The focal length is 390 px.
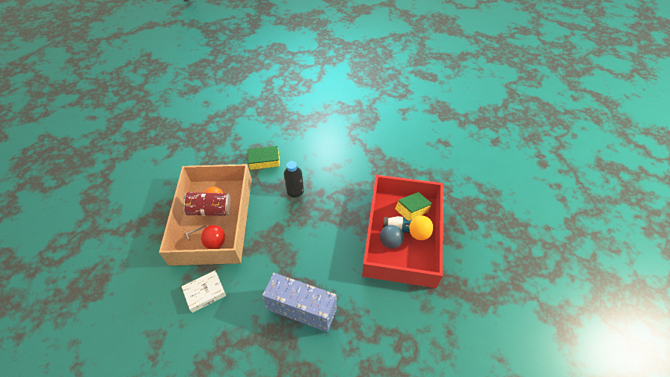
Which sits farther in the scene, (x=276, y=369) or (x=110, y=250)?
(x=110, y=250)

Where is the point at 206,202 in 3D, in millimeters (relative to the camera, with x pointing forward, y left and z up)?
(1104, 361, -39)

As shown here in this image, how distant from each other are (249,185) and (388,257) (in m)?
0.485

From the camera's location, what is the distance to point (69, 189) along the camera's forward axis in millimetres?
1262

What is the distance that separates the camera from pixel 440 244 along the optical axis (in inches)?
41.01

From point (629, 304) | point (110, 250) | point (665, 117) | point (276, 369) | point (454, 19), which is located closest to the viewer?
point (276, 369)

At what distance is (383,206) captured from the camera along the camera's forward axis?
1.206 m

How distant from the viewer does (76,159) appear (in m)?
1.340

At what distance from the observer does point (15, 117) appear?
1.471 metres

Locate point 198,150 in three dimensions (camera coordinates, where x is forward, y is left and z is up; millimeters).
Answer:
(1360, 470, 130)

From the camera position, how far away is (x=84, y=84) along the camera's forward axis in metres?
1.587

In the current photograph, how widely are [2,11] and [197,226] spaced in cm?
175.5

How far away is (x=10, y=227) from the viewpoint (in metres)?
1.176

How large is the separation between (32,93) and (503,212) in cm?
180.0

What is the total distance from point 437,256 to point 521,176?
1.490 feet

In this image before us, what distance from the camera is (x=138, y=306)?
3.363 ft

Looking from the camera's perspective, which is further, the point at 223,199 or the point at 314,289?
the point at 223,199
